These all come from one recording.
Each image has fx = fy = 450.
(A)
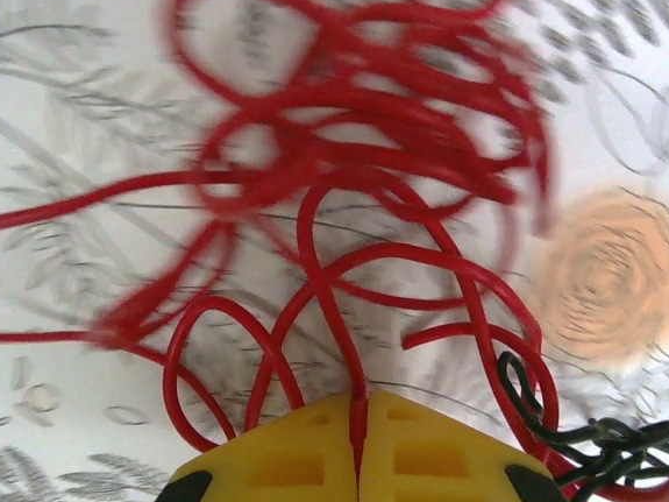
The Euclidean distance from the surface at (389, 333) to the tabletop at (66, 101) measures 74 millimetres.
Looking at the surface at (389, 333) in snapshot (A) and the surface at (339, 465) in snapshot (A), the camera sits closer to the surface at (339, 465) in snapshot (A).
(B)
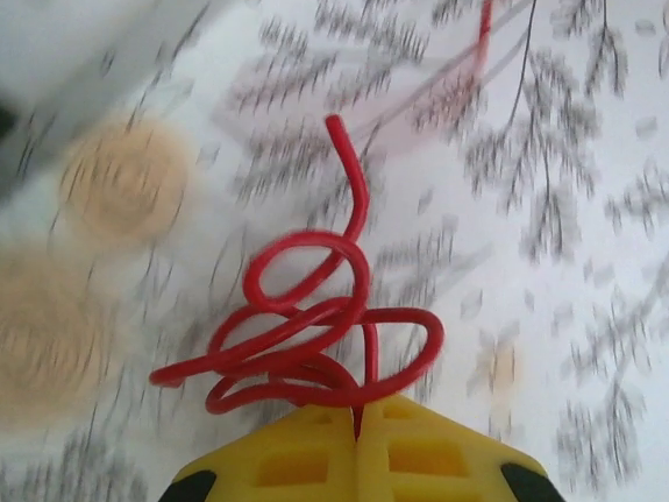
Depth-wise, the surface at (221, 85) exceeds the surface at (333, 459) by 36 millimetres.
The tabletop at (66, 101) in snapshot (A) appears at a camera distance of 80 millimetres.
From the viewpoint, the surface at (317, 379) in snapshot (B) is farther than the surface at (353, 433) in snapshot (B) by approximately 26 millimetres.
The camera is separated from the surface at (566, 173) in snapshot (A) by 90 millimetres.
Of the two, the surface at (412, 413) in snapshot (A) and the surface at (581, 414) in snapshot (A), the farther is the surface at (581, 414) in snapshot (A).
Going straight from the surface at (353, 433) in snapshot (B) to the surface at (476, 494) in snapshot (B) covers 22 millimetres.
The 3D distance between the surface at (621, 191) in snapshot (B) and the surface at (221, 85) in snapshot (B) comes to 99 millimetres.
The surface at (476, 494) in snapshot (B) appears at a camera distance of 58 millimetres.
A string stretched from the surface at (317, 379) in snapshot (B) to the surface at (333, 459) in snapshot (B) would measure 33 millimetres.
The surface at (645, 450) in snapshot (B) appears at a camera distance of 112 millimetres.
